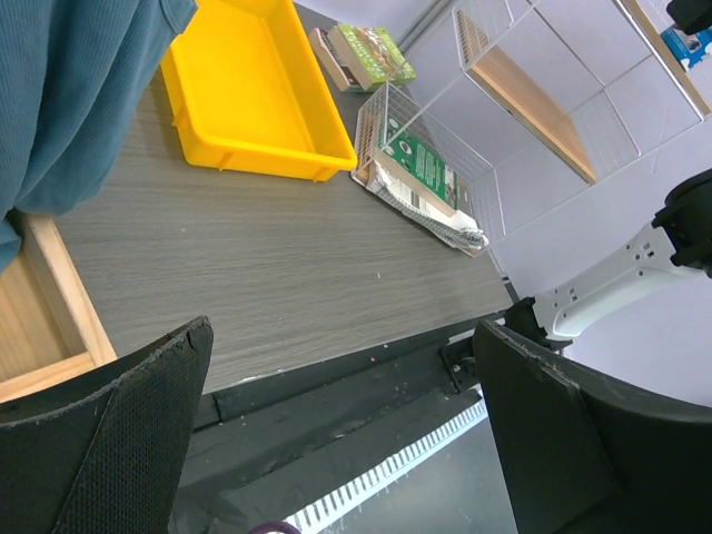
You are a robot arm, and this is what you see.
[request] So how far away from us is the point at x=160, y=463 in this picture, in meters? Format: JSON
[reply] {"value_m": 0.104}
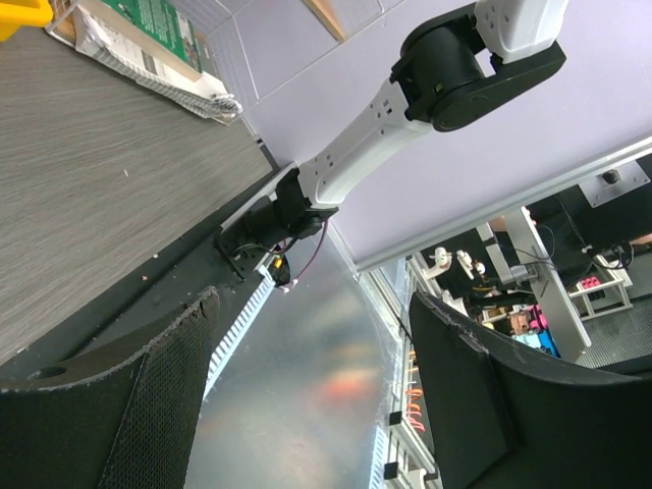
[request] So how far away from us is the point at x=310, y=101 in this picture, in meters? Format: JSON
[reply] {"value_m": 0.842}
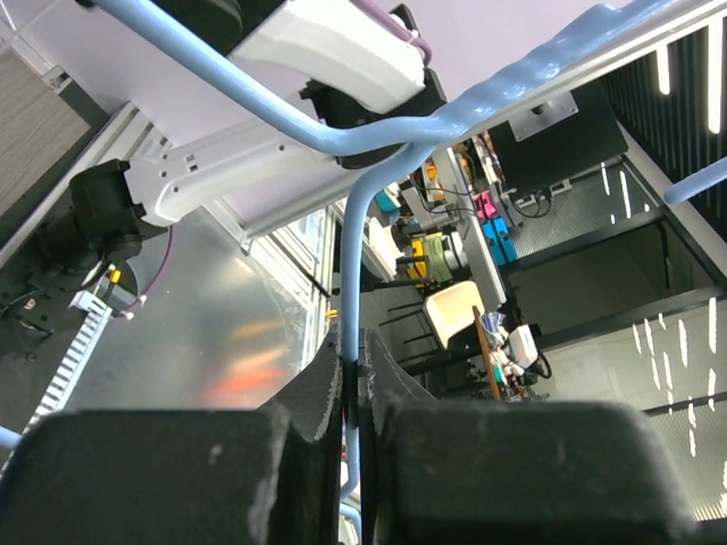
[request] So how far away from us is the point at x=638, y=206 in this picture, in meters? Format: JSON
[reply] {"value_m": 4.429}
